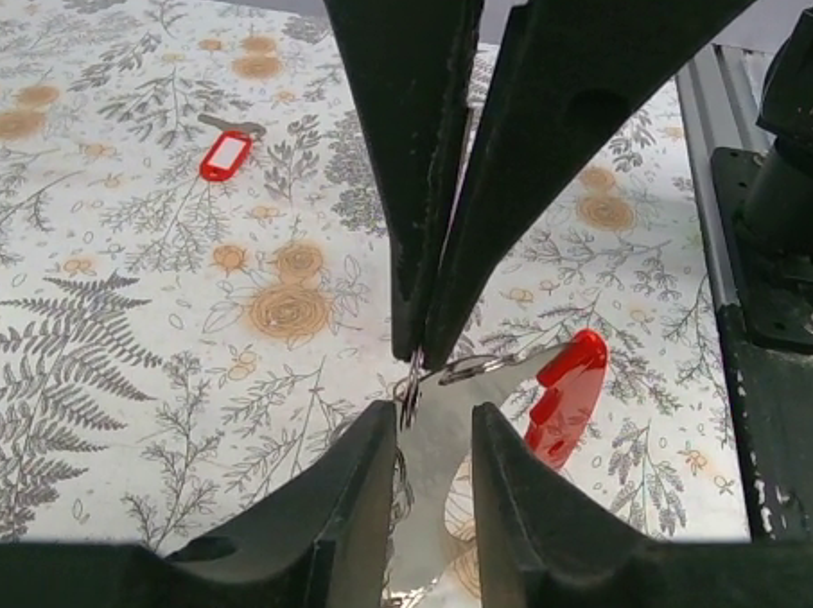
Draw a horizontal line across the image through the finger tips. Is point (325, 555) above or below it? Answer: below
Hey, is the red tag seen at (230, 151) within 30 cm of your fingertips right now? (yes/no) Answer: no
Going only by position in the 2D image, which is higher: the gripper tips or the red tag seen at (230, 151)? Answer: the red tag seen at (230, 151)
